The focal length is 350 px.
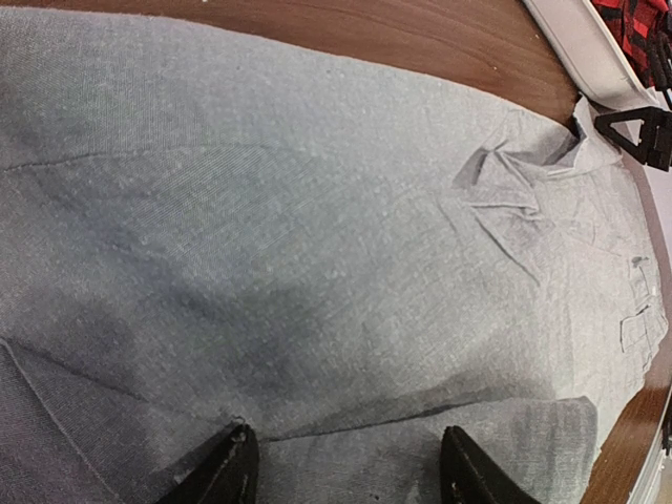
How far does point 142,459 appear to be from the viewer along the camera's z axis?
7.0 centimetres

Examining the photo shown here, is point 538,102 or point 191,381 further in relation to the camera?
point 538,102

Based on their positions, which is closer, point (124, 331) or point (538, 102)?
point (124, 331)

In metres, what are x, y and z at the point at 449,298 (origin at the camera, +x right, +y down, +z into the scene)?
(0.037, 0.013, 0.120)

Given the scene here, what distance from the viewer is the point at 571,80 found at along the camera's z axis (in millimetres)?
341

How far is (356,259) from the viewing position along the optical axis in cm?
10.4

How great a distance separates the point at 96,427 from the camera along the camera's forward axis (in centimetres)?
6.6

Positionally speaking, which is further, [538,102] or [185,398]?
[538,102]

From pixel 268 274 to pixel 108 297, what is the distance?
0.144 ft

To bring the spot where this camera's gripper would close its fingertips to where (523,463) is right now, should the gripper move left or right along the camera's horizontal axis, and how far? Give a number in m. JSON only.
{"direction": "right", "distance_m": 0.054}

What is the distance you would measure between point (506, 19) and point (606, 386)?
1.178 ft

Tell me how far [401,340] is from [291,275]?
0.042 meters

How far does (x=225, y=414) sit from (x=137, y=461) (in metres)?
0.028

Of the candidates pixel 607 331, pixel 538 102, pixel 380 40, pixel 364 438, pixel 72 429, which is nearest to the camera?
pixel 72 429

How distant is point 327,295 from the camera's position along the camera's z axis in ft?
0.327

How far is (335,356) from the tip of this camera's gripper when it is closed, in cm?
2.7

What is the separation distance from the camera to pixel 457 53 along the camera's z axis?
206 mm

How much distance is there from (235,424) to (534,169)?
0.218 m

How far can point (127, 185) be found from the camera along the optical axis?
0.262 ft

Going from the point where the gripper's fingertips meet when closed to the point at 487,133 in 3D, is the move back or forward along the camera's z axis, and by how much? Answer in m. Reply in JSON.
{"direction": "forward", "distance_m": 0.084}

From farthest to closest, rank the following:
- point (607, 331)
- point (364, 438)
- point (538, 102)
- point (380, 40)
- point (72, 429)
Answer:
point (538, 102), point (607, 331), point (380, 40), point (364, 438), point (72, 429)

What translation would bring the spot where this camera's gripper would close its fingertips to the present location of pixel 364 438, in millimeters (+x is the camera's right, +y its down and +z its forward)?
(5, -1, 2)

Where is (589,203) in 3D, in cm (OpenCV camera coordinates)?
(21.0, -5.1, 25.1)

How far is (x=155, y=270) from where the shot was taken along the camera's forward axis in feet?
0.267

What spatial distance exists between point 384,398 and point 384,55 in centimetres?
16.6

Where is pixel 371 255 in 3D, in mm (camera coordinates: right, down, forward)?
(8, -2, 107)

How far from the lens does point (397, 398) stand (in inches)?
4.19
